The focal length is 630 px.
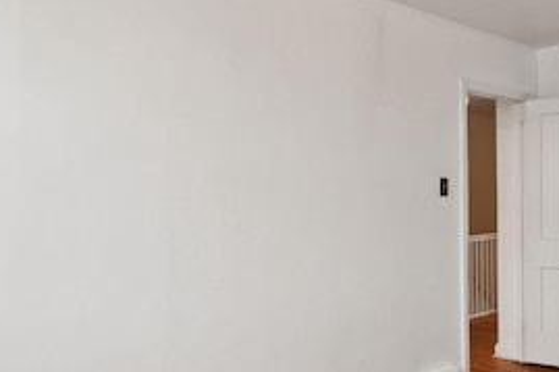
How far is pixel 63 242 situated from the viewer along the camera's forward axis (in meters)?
2.59

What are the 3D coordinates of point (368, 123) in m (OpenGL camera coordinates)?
(0.52, 0.35, -3.54)

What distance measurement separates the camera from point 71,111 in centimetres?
262

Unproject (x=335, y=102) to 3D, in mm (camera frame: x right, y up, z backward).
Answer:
(320, 447, -3407)

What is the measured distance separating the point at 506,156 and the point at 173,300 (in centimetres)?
297

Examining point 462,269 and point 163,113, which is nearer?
point 163,113

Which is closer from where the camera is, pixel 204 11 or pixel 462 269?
pixel 204 11

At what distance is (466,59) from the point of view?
409cm

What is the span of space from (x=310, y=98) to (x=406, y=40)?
0.85 m

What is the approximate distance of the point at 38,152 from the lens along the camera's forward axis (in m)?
2.54

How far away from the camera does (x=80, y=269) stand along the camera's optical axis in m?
2.62

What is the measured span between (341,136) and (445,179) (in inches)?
35.0

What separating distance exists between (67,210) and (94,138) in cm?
30

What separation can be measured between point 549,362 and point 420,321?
136cm

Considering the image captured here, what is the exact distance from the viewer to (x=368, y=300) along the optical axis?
352 centimetres

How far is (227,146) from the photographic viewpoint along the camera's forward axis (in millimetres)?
3014

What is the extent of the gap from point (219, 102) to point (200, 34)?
1.01ft

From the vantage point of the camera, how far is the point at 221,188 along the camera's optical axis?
298 centimetres

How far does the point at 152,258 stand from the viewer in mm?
2786

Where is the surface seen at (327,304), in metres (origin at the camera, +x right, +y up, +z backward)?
(0.27, -0.63, -3.33)
